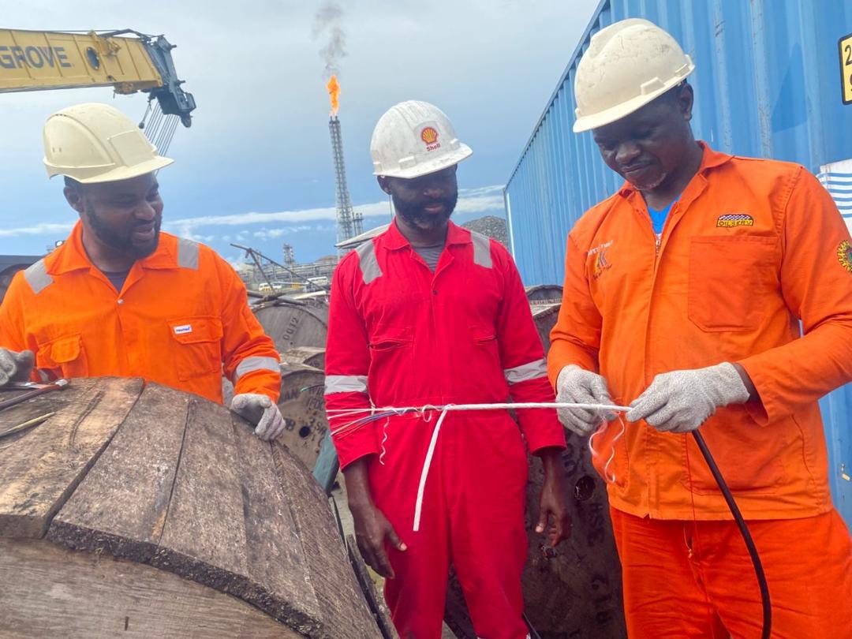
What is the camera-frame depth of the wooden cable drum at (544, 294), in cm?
478.5
